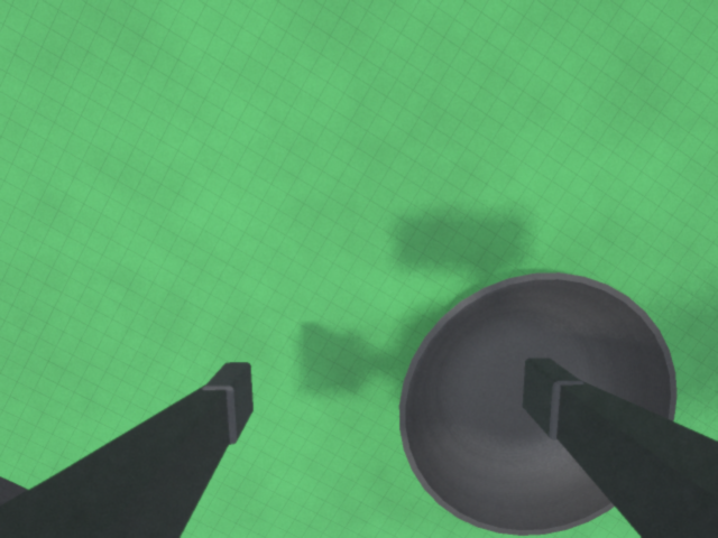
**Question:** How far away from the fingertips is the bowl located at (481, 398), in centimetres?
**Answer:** 9.5

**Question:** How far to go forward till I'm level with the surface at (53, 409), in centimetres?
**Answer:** 6.3

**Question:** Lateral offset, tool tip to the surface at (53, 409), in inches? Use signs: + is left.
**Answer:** 6.8

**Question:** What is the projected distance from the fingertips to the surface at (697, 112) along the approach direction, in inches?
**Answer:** 2.8

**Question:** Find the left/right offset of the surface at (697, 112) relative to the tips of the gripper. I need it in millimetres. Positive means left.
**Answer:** -159

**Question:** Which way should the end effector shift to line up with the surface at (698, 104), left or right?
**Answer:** right

